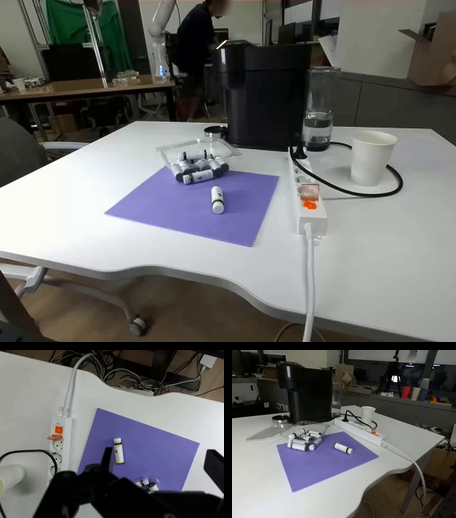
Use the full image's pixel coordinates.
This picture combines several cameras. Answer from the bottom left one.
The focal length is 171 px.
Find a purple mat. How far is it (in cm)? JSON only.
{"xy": [154, 443], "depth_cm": 52.1}
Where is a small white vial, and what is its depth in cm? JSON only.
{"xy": [119, 451], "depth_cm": 51.0}
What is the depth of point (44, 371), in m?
0.53
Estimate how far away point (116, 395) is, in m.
0.52
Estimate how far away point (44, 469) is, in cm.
56.5
